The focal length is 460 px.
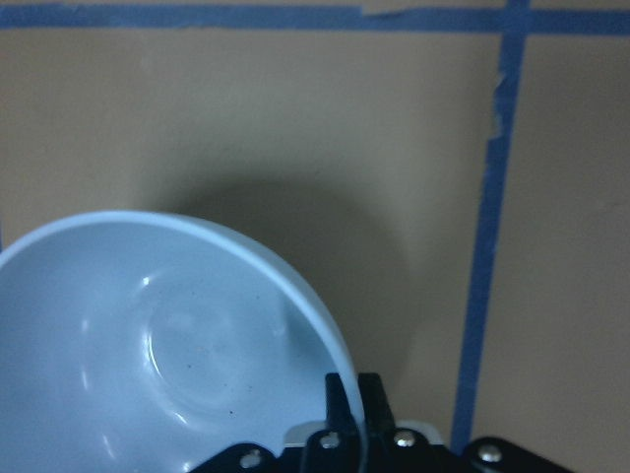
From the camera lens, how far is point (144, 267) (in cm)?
19.1

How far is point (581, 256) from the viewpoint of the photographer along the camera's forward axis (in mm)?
194

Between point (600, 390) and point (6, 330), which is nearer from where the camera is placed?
point (6, 330)

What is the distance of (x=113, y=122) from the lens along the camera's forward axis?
198mm

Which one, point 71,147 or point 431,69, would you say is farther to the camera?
point 71,147

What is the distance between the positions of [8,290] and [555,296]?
8.55 inches

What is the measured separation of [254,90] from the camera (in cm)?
18.8

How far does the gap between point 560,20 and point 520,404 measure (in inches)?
6.42

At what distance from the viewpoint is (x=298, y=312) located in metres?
0.19

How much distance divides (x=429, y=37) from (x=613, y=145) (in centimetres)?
8.5

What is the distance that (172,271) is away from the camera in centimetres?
19.3

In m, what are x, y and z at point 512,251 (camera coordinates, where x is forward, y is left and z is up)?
(0.195, -0.080, -0.007)

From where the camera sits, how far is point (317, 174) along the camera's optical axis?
194 millimetres

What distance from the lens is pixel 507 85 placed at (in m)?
0.18

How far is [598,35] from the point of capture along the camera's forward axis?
17.3cm

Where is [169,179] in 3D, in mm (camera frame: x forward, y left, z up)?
(202, 67, 24)

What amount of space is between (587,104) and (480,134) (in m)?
0.04

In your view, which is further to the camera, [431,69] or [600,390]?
[600,390]

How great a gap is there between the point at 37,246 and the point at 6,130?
7.8cm

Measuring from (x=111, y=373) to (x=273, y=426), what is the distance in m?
0.07

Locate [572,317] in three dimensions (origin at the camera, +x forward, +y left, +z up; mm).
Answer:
(201, -109, -36)
